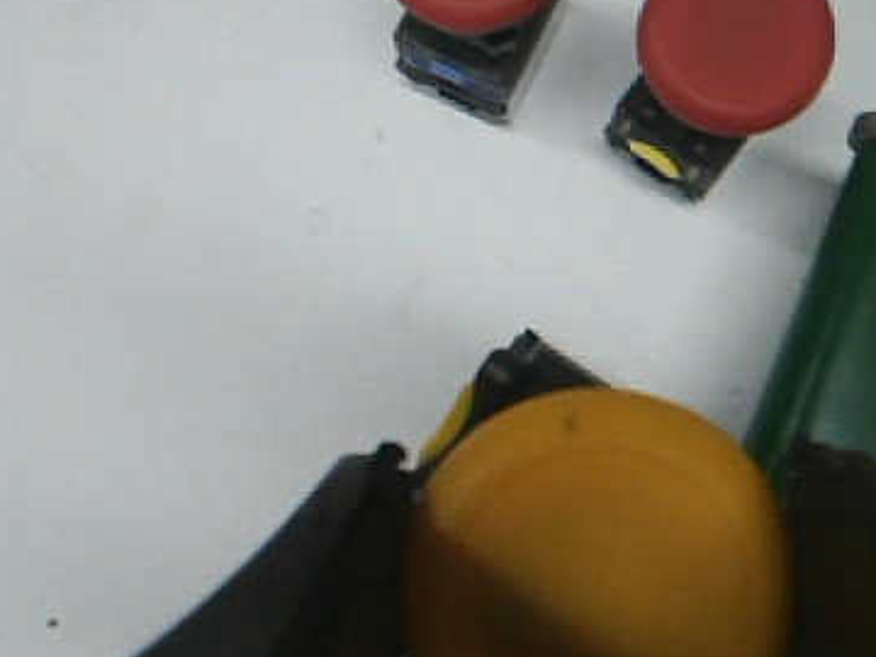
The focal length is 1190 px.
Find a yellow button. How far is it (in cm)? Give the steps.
Location: (599, 568)
Opposite edges: (407, 596), (789, 596)
Span in the image = 789 - 407 = 382 px
True span ≈ 3.7 cm
Distance from the camera = focal length * true span / span in the image = 1190 * 3.7 / 382 = 11.5 cm
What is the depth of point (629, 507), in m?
0.116
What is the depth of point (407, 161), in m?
0.299
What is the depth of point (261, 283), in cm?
29.3
